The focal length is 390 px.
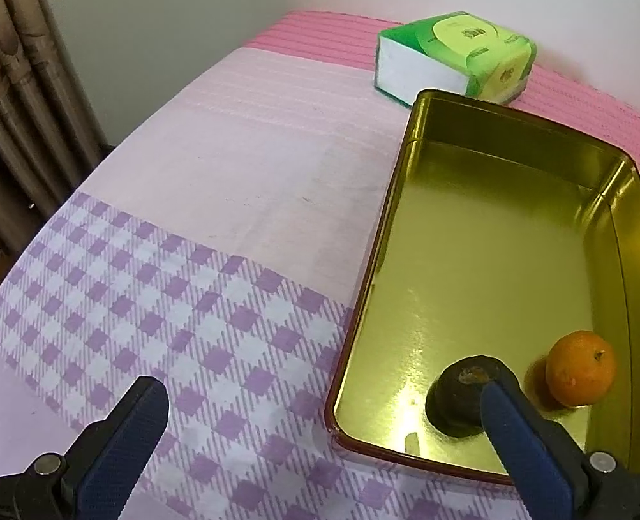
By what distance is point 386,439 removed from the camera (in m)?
0.17

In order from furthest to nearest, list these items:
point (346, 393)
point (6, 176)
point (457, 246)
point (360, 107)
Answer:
point (6, 176)
point (360, 107)
point (457, 246)
point (346, 393)

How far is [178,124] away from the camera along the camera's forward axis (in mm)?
318

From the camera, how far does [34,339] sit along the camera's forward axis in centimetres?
20.4

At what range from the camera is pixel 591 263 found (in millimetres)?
226

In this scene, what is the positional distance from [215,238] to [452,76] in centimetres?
21.1

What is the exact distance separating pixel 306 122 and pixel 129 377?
0.23 meters

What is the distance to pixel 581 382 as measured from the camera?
155mm

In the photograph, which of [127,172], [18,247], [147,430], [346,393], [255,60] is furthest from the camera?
[18,247]

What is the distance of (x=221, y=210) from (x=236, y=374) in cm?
11.5

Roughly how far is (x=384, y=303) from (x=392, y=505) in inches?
4.21

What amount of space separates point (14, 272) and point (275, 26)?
0.41m

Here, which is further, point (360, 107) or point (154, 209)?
point (360, 107)

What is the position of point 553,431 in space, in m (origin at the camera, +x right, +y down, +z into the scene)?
(0.054, 0.039, 0.073)

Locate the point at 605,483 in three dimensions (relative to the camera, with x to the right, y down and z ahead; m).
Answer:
(0.057, 0.044, 0.054)

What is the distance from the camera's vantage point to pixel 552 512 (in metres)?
0.06

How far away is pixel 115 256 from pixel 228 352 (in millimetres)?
110

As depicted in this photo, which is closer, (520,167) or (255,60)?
(520,167)

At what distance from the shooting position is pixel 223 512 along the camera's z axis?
0.501 ft

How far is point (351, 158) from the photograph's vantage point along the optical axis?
0.28 m

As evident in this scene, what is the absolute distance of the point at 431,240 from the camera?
0.24 meters

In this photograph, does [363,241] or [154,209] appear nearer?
[363,241]

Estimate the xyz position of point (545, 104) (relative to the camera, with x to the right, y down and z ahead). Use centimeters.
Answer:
(23.4, -16.3, 33.9)
